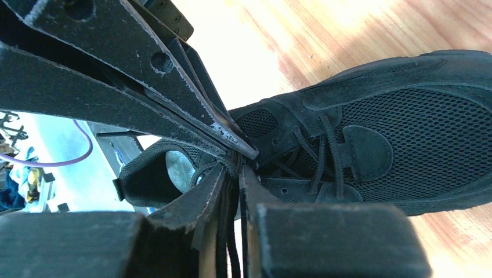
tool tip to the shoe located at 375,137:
7.8 cm
